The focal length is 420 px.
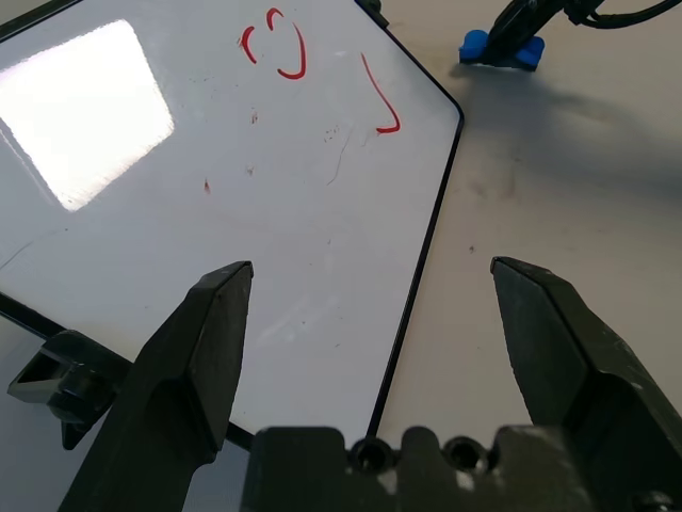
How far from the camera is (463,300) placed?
0.752 ft

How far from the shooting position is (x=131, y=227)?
15.9cm

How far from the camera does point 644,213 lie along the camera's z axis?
0.890ft

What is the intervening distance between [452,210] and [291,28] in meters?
0.154

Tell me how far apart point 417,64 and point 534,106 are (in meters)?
0.112

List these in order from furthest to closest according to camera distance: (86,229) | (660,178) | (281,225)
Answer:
(660,178) > (281,225) > (86,229)

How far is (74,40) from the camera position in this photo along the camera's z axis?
0.563 feet

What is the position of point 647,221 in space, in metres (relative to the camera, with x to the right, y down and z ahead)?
(0.196, -0.024, 0.267)

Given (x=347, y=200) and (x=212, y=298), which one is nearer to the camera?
(x=212, y=298)

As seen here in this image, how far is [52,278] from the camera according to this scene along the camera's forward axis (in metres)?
0.137

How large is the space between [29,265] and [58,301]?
0.015 metres

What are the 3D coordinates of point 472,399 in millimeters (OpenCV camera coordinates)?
(60, 64, 191)

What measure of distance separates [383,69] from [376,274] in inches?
6.67

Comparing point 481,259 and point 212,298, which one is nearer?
point 212,298

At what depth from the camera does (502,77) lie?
396 millimetres

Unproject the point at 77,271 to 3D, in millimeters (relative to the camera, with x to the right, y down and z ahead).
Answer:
(-91, 4, 142)

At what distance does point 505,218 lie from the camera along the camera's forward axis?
27.2cm

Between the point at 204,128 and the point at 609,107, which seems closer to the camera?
the point at 204,128

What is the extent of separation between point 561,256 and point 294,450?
0.235 m

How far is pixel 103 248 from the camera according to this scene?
0.493ft

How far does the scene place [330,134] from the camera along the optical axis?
9.69 inches

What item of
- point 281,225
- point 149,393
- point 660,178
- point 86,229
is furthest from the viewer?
point 660,178

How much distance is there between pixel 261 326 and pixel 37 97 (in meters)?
0.121
